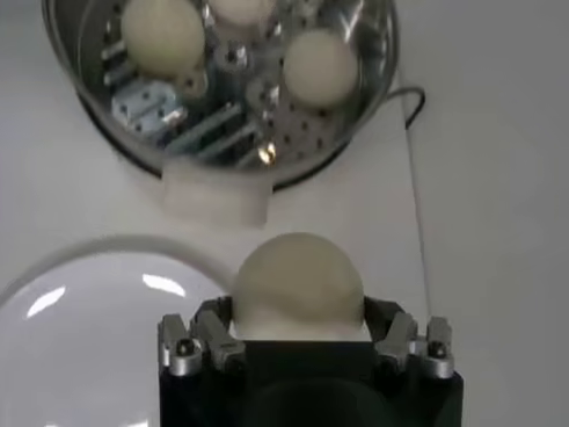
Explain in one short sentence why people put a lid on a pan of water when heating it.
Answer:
A lid traps heat so the water boils faster.
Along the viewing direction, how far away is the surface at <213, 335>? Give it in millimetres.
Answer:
159
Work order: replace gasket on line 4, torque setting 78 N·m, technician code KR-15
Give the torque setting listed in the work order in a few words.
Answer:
78 N·m
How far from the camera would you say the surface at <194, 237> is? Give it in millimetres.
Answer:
475
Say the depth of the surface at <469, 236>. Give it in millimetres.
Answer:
455
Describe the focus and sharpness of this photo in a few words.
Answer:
Soft and slightly blurry
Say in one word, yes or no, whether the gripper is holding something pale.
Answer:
Yes
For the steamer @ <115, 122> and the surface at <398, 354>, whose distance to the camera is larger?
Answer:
steamer @ <115, 122>
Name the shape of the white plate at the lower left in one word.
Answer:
Round
